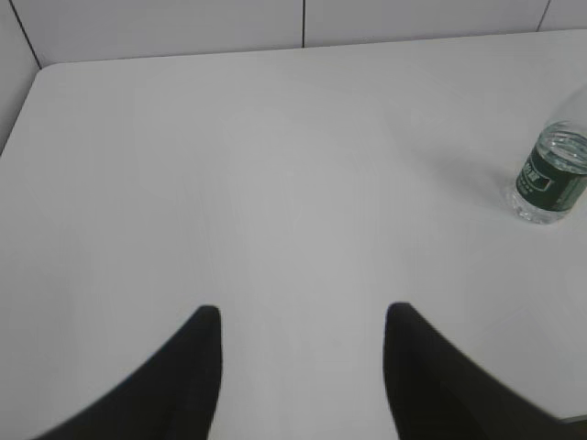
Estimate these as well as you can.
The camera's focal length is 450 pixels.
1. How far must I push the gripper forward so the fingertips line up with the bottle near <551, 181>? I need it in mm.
300 mm forward.
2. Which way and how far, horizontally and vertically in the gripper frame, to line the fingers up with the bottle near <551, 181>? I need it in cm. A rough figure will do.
It's 23 cm right and 6 cm down in the gripper's frame.
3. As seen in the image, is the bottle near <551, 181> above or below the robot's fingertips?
In the image, the bottle near <551, 181> is above the robot's fingertips.
